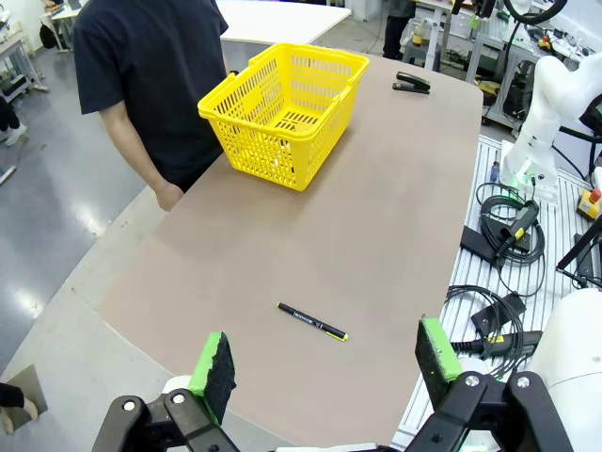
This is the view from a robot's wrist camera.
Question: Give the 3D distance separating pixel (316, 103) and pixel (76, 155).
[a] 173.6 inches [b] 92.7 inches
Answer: [b]

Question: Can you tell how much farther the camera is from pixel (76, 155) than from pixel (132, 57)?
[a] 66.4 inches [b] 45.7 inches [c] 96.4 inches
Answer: [a]

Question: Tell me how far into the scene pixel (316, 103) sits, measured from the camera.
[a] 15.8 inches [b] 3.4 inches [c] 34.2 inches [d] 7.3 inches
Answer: [c]

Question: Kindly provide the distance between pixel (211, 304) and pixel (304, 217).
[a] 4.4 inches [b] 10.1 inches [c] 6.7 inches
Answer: [b]

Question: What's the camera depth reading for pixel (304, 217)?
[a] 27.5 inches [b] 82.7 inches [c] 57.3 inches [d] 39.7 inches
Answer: [a]

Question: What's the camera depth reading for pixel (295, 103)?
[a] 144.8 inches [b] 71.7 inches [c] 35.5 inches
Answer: [c]

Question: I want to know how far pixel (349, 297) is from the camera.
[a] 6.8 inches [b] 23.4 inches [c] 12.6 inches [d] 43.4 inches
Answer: [b]

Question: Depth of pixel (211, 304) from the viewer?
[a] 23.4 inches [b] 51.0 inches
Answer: [a]

